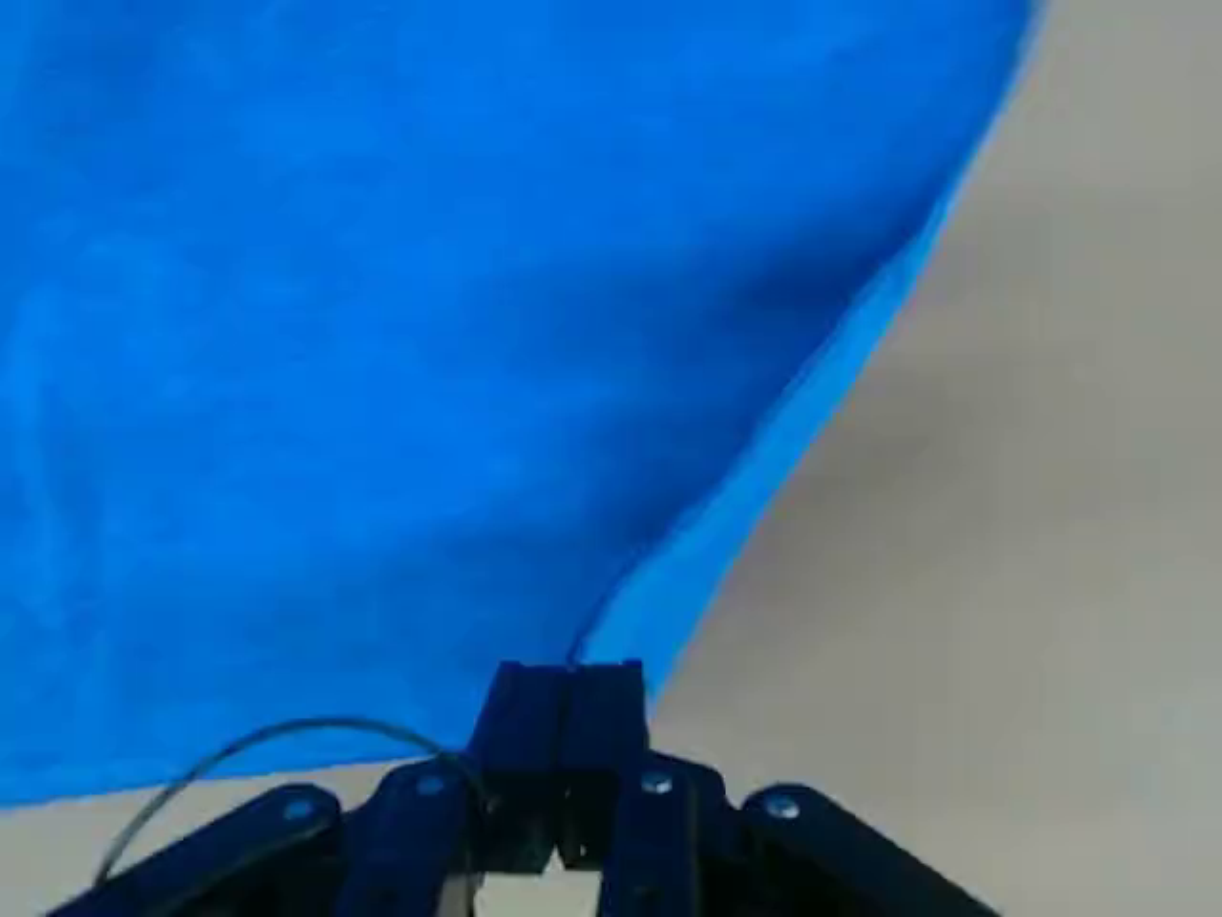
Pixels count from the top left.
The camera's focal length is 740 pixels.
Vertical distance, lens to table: 23.8 centimeters
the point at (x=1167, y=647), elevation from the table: 0.0 centimeters
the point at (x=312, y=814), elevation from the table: 16.9 centimeters
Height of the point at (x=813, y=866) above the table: 17.5 centimeters
